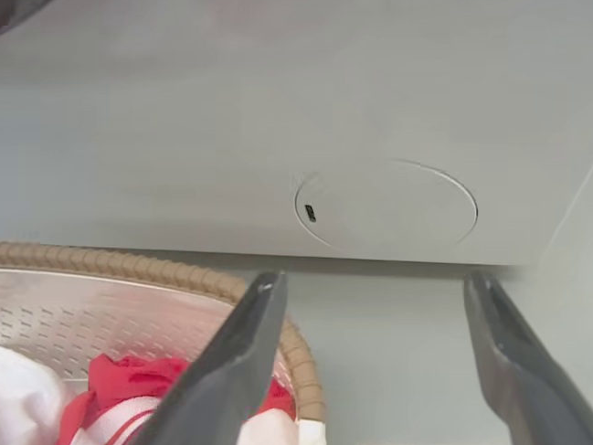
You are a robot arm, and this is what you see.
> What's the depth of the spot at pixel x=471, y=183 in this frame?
Estimated at 27.0 cm.
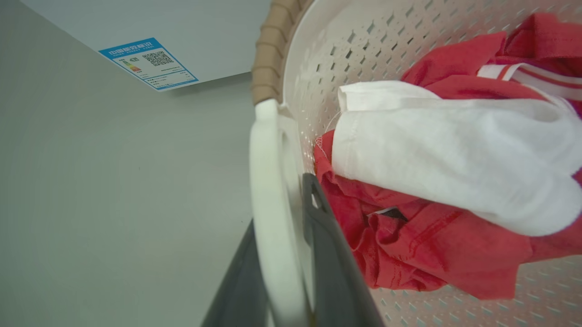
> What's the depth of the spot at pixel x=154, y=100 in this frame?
Estimated at 26.6 cm.
